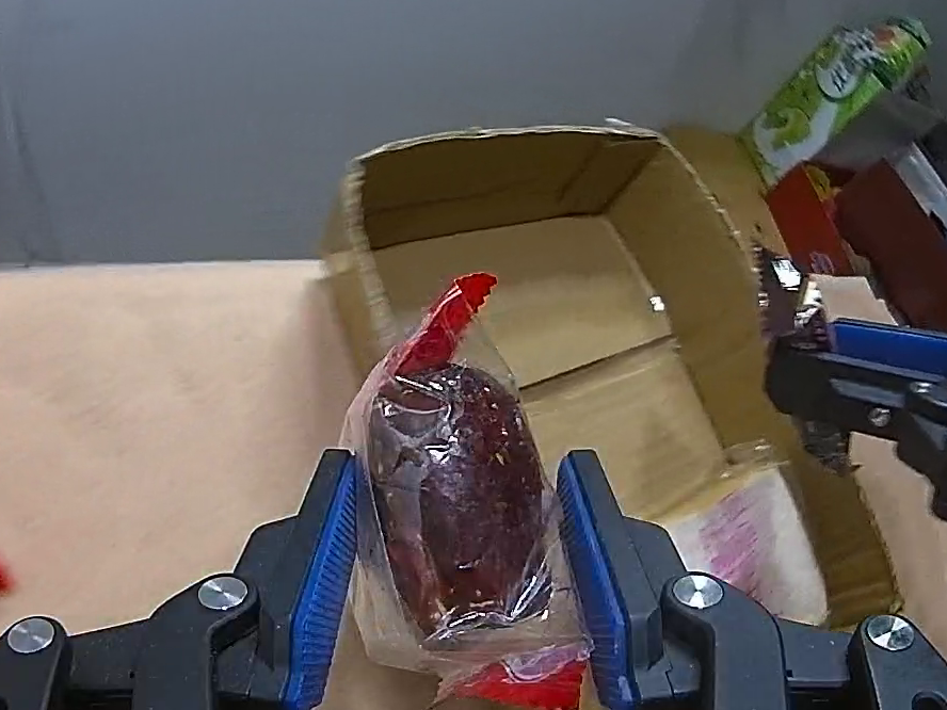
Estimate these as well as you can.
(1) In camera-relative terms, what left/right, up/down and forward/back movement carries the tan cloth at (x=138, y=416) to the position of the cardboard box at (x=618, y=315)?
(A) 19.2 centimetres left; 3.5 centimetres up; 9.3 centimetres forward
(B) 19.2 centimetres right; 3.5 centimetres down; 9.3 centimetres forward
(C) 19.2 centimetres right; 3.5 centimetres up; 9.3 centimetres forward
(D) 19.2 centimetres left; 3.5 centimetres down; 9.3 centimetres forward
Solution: C
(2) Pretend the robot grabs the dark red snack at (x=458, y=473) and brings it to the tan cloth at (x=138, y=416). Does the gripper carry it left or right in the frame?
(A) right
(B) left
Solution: B
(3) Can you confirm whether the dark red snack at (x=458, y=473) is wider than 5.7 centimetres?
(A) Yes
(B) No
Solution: B
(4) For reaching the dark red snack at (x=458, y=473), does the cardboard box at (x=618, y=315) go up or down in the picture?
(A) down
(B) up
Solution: A
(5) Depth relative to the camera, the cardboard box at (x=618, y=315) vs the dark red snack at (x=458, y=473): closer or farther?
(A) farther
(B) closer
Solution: A
